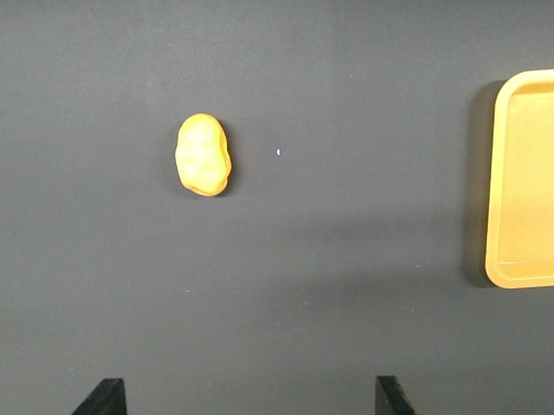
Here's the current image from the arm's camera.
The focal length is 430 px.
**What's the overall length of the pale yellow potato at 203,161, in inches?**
3.6

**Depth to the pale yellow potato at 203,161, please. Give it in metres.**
0.483

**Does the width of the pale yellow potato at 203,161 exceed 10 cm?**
No

